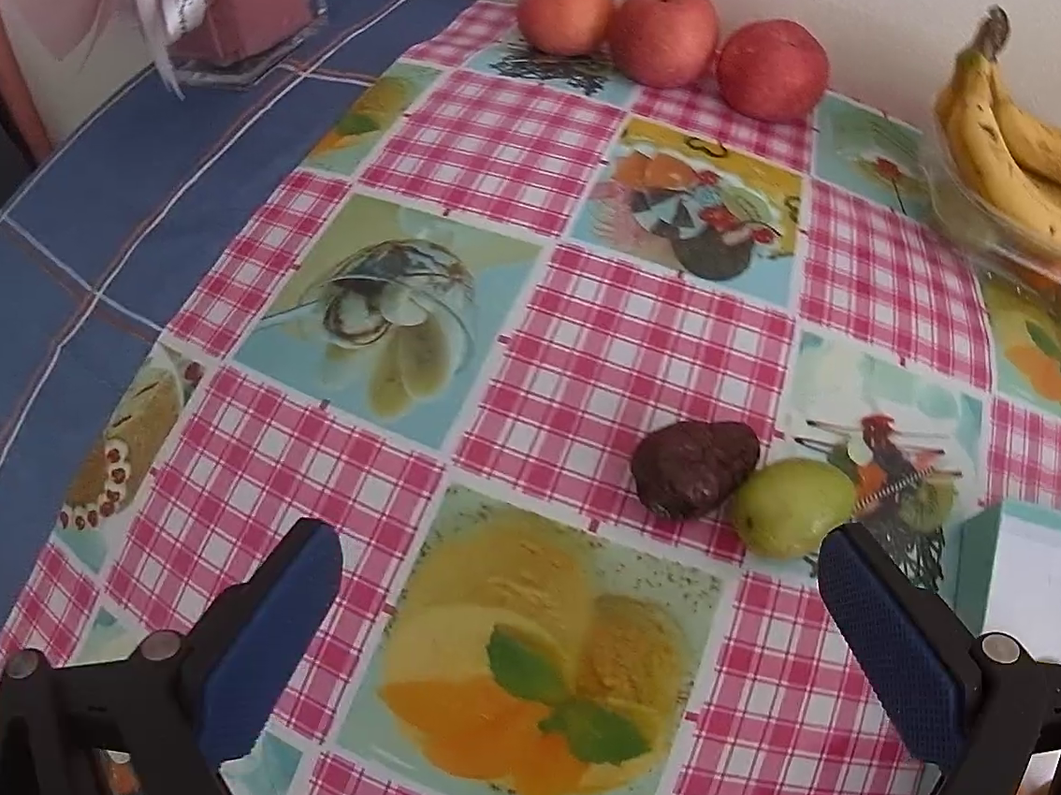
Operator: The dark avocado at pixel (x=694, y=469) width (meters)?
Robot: Around 0.035 meters.
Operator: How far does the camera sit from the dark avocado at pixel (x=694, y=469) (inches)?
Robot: Around 7.4 inches.
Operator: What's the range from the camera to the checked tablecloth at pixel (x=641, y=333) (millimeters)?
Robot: Around 249 millimeters.
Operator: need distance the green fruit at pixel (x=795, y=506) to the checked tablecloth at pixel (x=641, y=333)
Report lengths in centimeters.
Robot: Around 10.3 centimeters.
